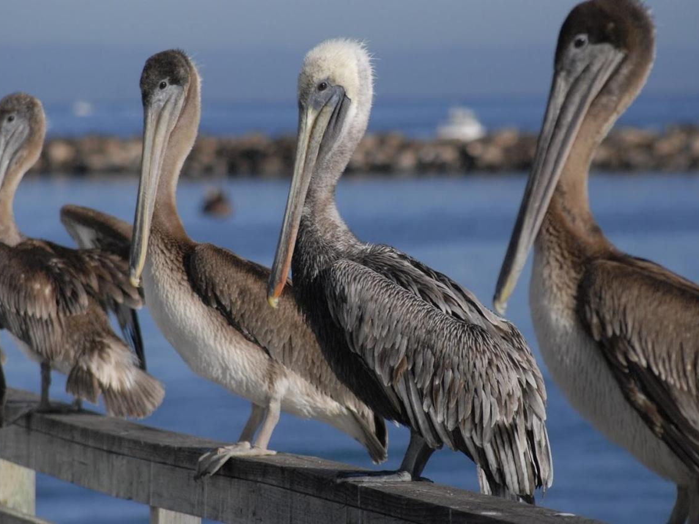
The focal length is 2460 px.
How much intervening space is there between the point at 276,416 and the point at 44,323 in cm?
166

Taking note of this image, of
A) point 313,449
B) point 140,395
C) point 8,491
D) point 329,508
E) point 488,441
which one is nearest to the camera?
point 329,508

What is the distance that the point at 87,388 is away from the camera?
9.45m

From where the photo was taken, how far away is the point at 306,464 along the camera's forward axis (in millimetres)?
5804

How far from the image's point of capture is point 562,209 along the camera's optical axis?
23.3 ft

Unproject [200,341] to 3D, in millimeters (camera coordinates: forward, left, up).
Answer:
(8544, 519, -277)

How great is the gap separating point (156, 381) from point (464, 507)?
500 centimetres

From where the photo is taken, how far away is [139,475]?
654cm

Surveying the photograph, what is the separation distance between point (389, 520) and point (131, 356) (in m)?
4.77

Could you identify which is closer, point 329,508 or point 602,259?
point 329,508

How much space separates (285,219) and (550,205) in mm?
773

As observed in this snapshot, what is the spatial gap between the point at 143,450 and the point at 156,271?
2317 mm

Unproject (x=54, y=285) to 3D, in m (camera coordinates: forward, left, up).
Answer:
(9.85, 1.18, -0.10)

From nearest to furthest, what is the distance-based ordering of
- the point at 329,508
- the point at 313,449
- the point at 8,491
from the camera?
the point at 329,508 → the point at 8,491 → the point at 313,449

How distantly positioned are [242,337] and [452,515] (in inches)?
155

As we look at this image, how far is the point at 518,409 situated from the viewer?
6.51 metres

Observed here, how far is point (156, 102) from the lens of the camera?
30.4 ft

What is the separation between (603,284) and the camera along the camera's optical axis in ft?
22.3

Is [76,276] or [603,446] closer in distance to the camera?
[76,276]

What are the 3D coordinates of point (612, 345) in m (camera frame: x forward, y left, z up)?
(6.82, -0.73, -0.23)

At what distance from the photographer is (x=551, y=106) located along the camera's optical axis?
6.66m

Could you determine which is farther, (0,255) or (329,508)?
(0,255)

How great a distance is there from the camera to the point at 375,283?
6747 mm
